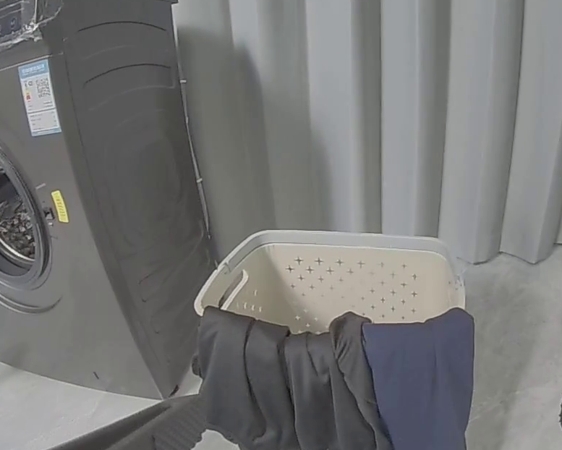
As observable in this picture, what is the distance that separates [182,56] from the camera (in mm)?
972

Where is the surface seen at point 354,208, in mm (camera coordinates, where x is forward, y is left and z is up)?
(1071, -209, 46)

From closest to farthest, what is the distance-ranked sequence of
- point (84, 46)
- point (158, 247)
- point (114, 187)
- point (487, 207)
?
point (84, 46), point (114, 187), point (158, 247), point (487, 207)

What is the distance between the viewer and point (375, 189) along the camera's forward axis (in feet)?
3.538

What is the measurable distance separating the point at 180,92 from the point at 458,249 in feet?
2.972

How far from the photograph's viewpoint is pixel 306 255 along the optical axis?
0.711 metres

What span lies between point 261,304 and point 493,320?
0.602m

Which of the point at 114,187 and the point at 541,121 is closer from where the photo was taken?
the point at 114,187

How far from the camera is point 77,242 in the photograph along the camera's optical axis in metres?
0.635

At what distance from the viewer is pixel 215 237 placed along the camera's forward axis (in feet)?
3.946

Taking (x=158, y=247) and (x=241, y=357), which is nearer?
(x=241, y=357)

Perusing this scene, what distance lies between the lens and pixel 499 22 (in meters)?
0.765

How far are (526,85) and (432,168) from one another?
0.362 m

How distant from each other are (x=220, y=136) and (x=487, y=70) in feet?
2.491

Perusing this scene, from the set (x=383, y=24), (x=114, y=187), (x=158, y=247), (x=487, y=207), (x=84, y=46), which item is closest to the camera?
(x=84, y=46)

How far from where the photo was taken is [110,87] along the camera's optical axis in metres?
0.634

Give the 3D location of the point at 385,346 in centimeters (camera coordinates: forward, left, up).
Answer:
(41.2, -11.6, -14.2)

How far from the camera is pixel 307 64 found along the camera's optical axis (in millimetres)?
1002

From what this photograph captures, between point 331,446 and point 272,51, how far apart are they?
885 mm

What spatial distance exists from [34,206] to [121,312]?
0.243m

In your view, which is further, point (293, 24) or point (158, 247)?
point (293, 24)

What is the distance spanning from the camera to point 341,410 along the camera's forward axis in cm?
44.7

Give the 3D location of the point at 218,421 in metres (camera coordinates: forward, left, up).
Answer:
(0.509, 0.097, -0.274)
